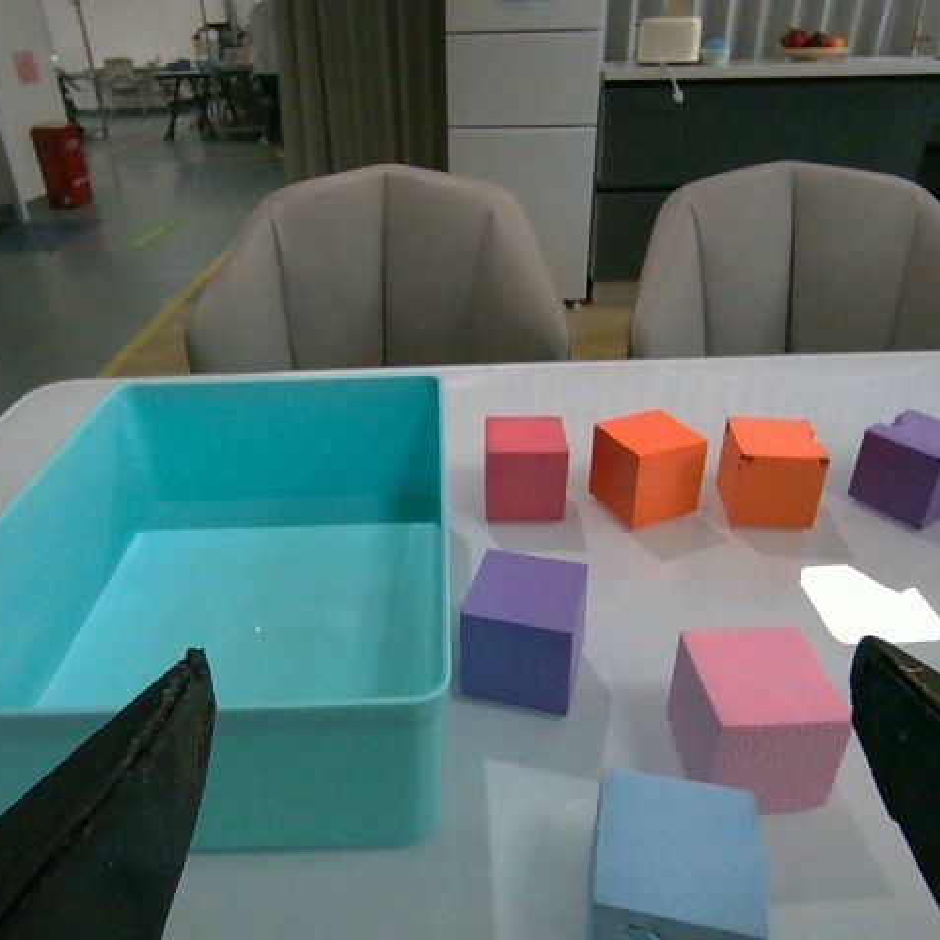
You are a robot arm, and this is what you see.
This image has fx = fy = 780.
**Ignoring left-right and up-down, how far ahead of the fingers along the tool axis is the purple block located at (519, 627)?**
Close to 0.225 m.

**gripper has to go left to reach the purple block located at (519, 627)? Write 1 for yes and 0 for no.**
0

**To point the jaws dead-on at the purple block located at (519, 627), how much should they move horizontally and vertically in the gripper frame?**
It's 0.031 m to the right and 0.189 m down.

